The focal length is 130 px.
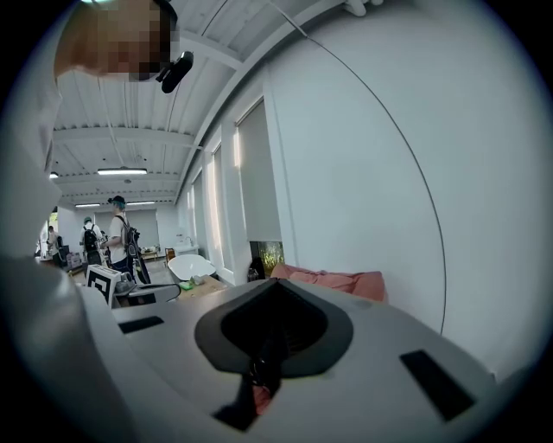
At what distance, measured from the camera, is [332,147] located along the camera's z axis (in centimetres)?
61.3

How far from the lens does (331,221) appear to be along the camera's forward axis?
2.162ft

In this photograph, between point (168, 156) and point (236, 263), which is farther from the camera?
point (168, 156)

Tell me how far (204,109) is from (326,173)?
2.195 metres

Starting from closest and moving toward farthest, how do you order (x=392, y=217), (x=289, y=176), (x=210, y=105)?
(x=392, y=217) → (x=289, y=176) → (x=210, y=105)

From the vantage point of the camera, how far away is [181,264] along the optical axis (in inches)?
81.51

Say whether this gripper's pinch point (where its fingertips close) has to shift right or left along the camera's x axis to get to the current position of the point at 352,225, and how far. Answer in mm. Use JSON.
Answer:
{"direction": "right", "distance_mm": 364}

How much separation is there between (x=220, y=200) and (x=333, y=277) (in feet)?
6.604

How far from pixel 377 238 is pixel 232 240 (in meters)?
1.386

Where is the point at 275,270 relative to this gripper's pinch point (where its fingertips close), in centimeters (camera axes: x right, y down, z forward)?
(-1.4, 30.7, 75.1)

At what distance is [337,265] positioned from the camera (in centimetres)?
64.3

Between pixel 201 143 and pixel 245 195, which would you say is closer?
pixel 245 195

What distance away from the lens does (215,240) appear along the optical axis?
7.272 feet

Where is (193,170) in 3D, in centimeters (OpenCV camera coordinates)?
(-215.9, -120.4, 290.3)

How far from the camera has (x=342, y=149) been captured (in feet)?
1.892

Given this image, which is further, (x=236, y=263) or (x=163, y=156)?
(x=163, y=156)

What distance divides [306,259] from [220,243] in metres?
1.876

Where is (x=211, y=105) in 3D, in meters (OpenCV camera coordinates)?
(-1.003, -1.689, 1.463)

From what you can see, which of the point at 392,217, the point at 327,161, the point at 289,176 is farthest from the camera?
the point at 289,176

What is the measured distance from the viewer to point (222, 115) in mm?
1547

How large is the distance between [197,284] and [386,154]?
78.45 inches

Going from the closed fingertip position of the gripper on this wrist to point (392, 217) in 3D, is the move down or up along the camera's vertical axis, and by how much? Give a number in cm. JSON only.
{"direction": "up", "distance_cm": 5.4}

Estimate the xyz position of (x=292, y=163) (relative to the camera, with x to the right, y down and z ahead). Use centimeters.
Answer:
(9.2, -35.5, 80.7)

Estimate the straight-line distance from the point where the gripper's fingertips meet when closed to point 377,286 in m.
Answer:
0.601

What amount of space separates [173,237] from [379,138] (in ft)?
21.234

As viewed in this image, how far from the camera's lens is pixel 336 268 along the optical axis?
2.121 ft

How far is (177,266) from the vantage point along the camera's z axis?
1940mm
